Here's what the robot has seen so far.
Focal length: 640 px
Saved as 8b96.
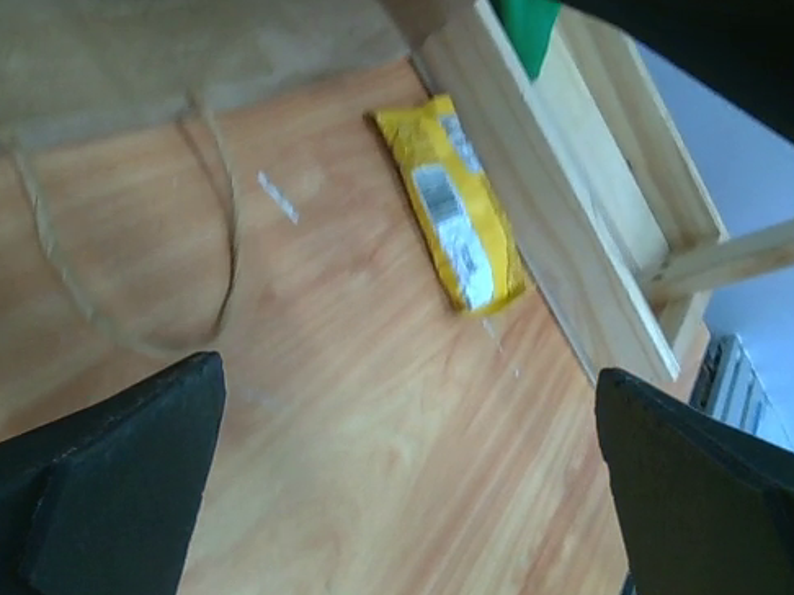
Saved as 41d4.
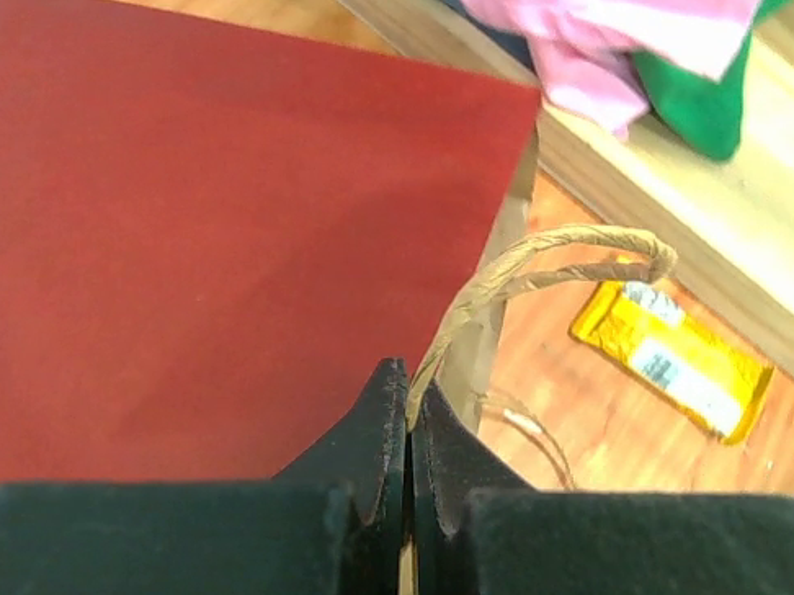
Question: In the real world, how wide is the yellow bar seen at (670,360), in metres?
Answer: 0.054 m, roughly.

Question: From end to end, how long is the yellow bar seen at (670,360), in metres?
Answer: Maybe 0.129 m.

